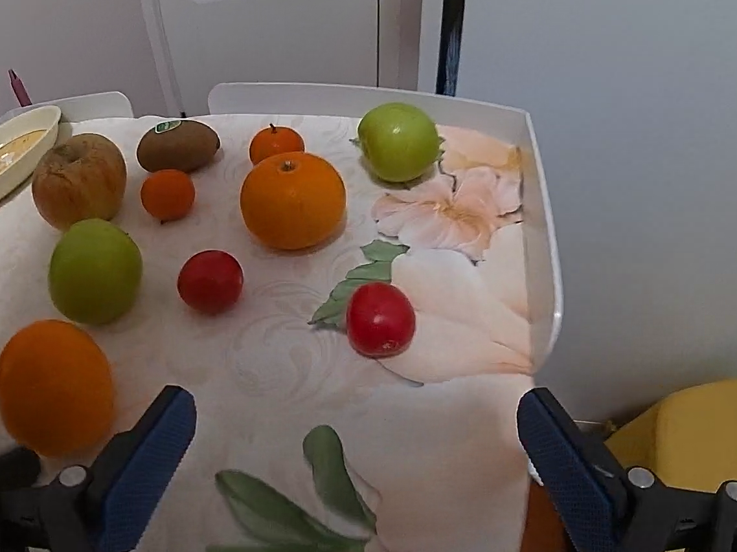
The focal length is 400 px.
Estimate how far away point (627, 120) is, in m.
0.296
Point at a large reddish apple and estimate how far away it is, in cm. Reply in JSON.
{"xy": [80, 178], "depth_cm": 20.0}
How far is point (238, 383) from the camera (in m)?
0.166
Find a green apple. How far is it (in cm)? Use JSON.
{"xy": [94, 263], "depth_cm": 16.0}
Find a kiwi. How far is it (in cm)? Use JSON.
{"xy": [177, 143], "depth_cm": 25.4}
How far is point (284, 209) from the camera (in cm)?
19.3
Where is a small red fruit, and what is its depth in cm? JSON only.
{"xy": [379, 313], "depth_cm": 16.4}
